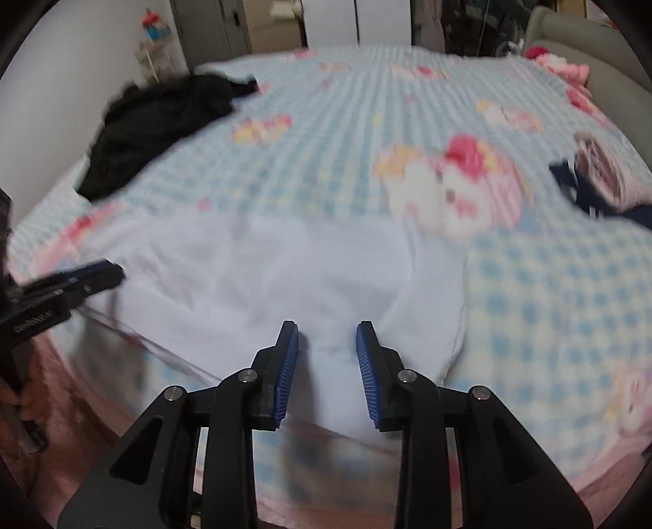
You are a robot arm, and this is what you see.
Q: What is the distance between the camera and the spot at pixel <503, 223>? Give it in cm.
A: 18.4 centimeters
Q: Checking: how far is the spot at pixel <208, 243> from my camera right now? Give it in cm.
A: 19.5 centimeters
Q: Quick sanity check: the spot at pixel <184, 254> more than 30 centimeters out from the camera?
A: no
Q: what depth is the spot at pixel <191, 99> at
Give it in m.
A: 0.362 meters
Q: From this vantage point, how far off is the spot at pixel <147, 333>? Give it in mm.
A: 147 millimeters
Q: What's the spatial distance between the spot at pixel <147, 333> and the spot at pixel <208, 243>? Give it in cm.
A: 9.1 centimeters
